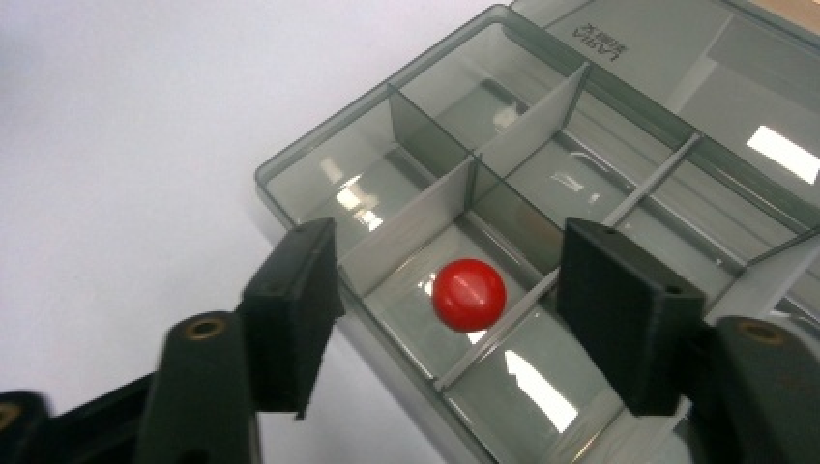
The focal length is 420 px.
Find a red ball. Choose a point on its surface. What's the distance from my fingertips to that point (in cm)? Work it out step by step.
Where the fingertips would meet: at (442, 256), depth ≈ 11.2 cm
Red ball: at (468, 294), depth ≈ 16.0 cm
Ahead = object depth - fingertip depth = 16.0 - 11.2 = 4.8 cm
Right of the fingertips ≈ 1.4 cm
Down from the fingertips ≈ 1.7 cm
Distance = sqrt(ahead^2 + right^2 + down^2) = sqrt(4.8^2 + 1.4^2 + 1.7^2) = 5.3 cm
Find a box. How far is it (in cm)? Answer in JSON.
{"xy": [387, 91], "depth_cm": 16.8}
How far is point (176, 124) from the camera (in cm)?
21.5
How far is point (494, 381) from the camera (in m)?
0.155
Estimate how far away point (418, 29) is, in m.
0.233
